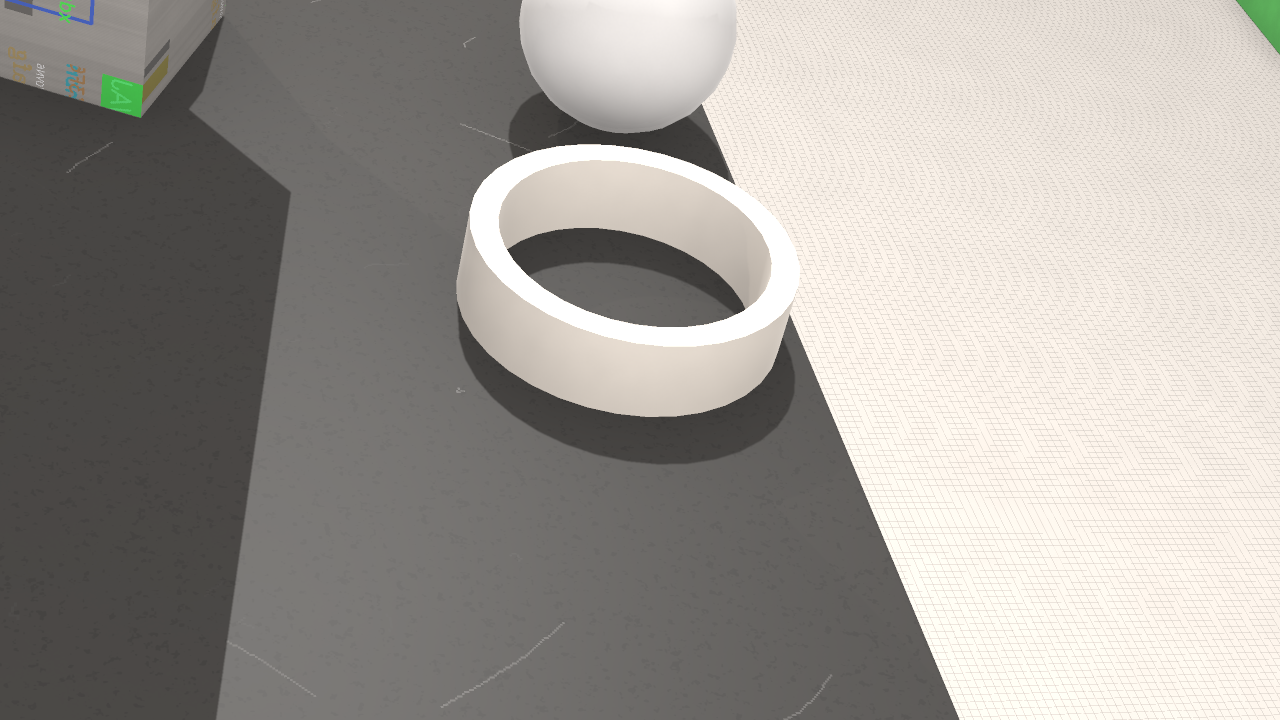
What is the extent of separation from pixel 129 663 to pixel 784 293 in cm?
20.6

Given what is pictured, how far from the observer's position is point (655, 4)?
622 mm

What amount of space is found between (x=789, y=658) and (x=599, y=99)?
0.20 metres

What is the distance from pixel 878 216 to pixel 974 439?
0.37m

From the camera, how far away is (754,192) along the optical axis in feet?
7.71

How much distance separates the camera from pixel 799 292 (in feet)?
7.28

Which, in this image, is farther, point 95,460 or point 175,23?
point 175,23

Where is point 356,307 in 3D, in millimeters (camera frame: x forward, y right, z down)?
(573, -76, -14)

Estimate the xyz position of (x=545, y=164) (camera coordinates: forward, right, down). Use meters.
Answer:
(0.602, -0.027, -0.055)

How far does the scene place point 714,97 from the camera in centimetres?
249.0

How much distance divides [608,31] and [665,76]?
2.2cm

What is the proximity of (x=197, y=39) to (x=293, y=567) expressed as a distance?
22.3cm

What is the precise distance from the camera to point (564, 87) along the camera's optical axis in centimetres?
63.8

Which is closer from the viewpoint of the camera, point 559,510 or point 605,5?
point 559,510

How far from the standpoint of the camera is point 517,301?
1.814ft

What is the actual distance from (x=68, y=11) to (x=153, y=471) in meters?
0.16

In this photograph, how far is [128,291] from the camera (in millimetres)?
559

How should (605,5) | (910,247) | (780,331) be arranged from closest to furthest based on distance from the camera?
1. (780,331)
2. (605,5)
3. (910,247)

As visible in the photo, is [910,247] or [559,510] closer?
[559,510]

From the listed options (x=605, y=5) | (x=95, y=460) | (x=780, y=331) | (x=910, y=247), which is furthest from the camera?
(x=910, y=247)

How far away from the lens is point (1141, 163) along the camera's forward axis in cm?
257.3

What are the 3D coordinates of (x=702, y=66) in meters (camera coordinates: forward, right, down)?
(0.635, 0.019, -0.087)

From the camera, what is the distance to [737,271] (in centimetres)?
61.2
